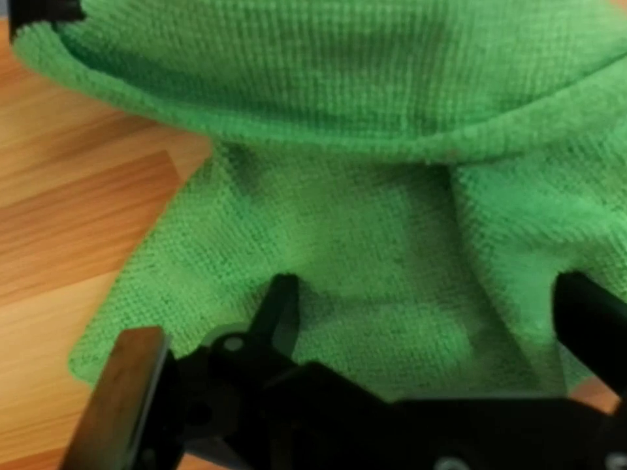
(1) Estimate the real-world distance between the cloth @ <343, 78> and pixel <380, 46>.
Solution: Estimated: 13 mm.
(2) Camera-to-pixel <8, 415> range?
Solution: I'd say 194 mm.
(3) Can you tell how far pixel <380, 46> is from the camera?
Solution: 119 mm, roughly.
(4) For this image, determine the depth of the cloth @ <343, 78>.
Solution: Estimated at 126 mm.
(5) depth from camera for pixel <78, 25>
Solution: 128 mm or so.
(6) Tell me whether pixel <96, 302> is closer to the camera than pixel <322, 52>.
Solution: No
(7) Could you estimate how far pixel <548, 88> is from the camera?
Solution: Roughly 122 mm from the viewpoint.
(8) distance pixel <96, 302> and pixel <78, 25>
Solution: Straight line: 90 mm.
